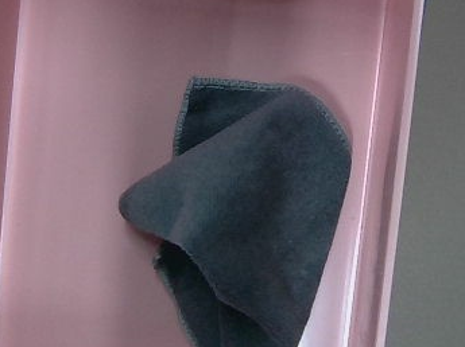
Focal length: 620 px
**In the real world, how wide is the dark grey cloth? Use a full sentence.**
Edge to edge, the dark grey cloth spans 12.4 cm.

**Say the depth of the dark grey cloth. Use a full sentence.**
From the viewpoint of this photo, the dark grey cloth is 33.3 cm away.

